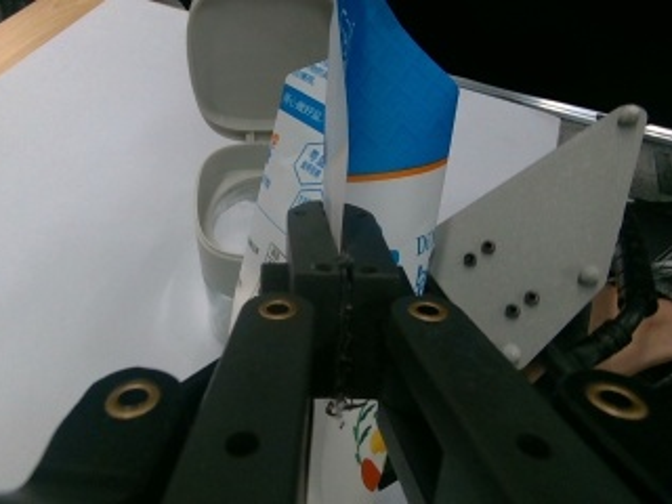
What's the additional depth of pixel column 532, row 242 compared with pixel column 446, row 95? Report lengths in millimeters. Digits only.
Answer: 27
From the camera's point of view, which is nearer: pixel column 515, row 240 or pixel column 93, row 295?
Answer: pixel column 515, row 240
What distance is pixel column 234, row 137 from the camera at? Report lengths in millimeters. Digits only.
Answer: 247
How far apart, point to point, are pixel column 93, row 295 and pixel column 234, row 137? Report lengths in millimeters. Digits only.
Answer: 144
Let me know the depth of pixel column 55, row 299. Report lengths in millimeters. Digits only.
Answer: 281
Judge whether pixel column 3, row 181 lies more than 200 mm away from the camera. (Y/N)
Answer: Y
How far are pixel column 446, row 95 and pixel column 55, row 299 from each other? Report lengths in millimeters. Digits only.
Answer: 274
In three-dimensional space, how far apart are pixel column 515, row 240 and pixel column 532, row 242? Report lengths in millimeters. Digits only.
Answer: 5
